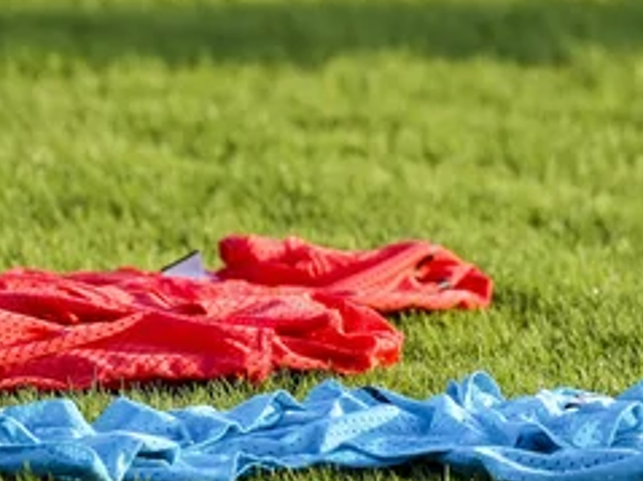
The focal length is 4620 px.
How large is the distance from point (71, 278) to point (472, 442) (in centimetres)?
285

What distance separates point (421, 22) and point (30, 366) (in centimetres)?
930

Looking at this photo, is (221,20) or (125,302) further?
(221,20)

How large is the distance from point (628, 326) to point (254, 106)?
552 cm

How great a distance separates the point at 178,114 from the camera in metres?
20.3

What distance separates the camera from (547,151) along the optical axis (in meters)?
19.7

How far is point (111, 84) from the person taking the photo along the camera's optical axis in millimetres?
21103

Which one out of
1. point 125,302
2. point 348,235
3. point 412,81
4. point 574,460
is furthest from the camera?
point 412,81

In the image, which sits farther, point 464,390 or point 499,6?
point 499,6

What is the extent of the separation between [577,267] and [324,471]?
415 centimetres

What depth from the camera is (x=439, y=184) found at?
18.8 meters

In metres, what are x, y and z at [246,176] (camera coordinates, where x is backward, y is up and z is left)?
(-18.80, 0.26, 0.31)

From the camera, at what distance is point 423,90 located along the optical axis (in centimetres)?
2132

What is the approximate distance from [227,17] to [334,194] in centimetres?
472

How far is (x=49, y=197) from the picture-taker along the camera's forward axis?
18143 millimetres

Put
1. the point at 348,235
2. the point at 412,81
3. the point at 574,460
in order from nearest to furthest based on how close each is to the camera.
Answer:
1. the point at 574,460
2. the point at 348,235
3. the point at 412,81

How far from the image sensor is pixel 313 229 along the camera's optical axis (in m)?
17.7

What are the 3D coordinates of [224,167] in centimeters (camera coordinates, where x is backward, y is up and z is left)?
(-1905, 30, 40)

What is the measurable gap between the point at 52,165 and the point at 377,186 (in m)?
1.35

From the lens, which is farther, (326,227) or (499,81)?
(499,81)

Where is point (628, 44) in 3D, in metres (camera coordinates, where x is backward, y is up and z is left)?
(-22.62, 0.96, -1.50)

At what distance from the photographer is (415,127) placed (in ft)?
66.5

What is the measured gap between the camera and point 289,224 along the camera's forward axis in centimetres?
1785
